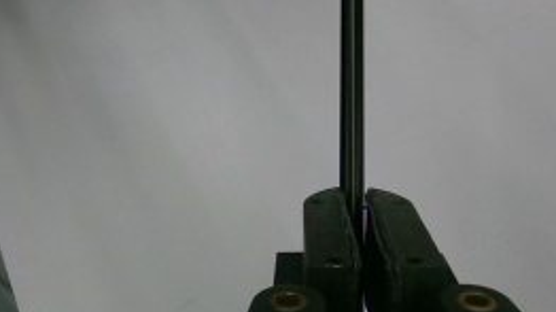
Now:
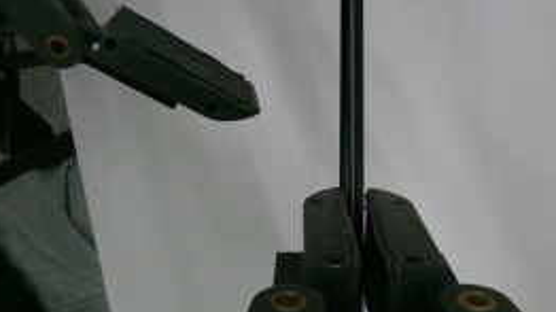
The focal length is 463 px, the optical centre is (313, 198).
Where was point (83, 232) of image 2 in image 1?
[2, 279]
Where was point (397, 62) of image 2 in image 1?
[279, 85]
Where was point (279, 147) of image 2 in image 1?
[179, 170]
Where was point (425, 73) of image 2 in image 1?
[303, 92]
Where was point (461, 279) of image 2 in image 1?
hidden
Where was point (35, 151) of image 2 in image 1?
out of view
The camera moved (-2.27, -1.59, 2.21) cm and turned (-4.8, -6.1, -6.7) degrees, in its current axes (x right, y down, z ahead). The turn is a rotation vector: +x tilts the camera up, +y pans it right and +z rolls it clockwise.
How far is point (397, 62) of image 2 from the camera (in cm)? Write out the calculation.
Match in image 1: (279, 85)
Lens distortion: small
Without the rotation = (279, 85) rotated by (4.8, 6.1, 6.7) degrees = (344, 43)
Parallax in x = 344 − 397 = -53 px
Pixels from centre = 344 − 313 = 31 px
Depth = (focal length × move right − pixels from centre × move ahead) / parallax = (463 × (-2.27) − 31 × 2.21) / (-53) = (-1051.01 − 68.51) / (-53) = -1119.52 / (-53) = 21.1 cm
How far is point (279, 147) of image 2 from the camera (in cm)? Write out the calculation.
Match in image 1: (179, 170)
Lens distortion: small
Without the rotation = (179, 170) rotated by (4.8, 6.1, 6.7) degrees = (236, 120)
Parallax in x = 236 − 279 = -43 px
Pixels from centre = 236 − 313 = -77 px
Depth = (focal length × move right − pixels from centre × move ahead) / parallax = (463 × (-2.27) − (-77) × 2.21) / (-43) = (-1051.01 − (-170.17)) / (-43) = -880.84 / (-43) = 20.5 cm
